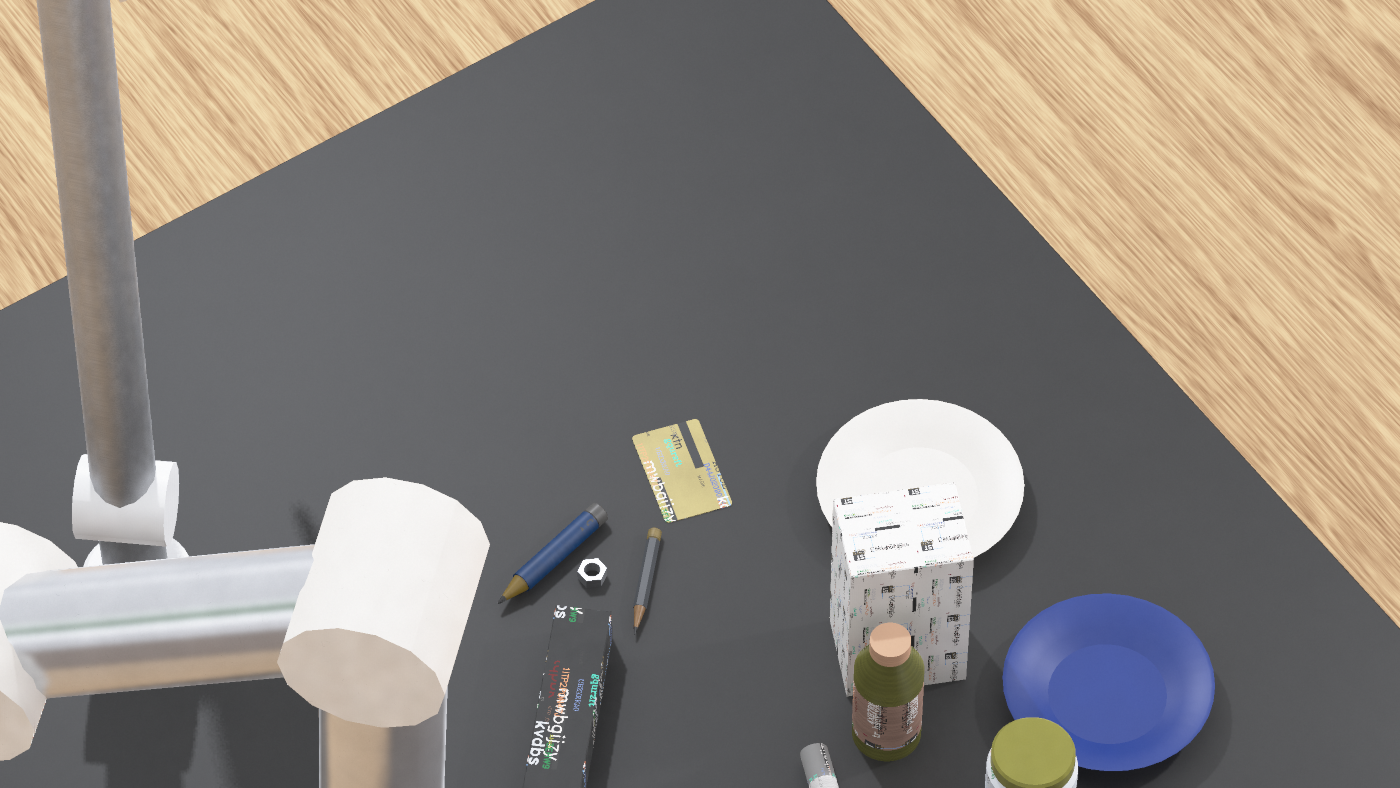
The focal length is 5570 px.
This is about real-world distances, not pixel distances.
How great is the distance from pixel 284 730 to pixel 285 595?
700 mm

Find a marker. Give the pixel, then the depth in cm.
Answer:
[555, 551], 420.2 cm

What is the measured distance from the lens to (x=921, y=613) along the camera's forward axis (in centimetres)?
407.0

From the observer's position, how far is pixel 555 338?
14.242ft

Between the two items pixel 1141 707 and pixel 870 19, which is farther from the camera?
pixel 870 19

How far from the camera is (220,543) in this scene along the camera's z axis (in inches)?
166.43

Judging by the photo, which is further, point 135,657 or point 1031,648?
point 1031,648

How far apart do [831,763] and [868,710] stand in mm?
56

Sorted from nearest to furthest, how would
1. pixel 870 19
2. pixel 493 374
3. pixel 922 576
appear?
pixel 922 576, pixel 493 374, pixel 870 19

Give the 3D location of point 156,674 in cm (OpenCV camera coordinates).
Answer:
(-34.0, 17.5, 348.4)

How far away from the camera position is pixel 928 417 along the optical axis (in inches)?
168.38

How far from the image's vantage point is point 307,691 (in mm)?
3454

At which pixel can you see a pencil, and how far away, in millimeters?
(646,575), 4197 millimeters

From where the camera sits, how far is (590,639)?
162.66 inches

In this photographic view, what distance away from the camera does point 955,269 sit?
4.38 meters

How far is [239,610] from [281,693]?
0.70 metres

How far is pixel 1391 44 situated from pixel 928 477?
1.52 m

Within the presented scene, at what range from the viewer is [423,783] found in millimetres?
3580

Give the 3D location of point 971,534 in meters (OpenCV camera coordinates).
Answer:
(0.206, 0.106, 4.218)
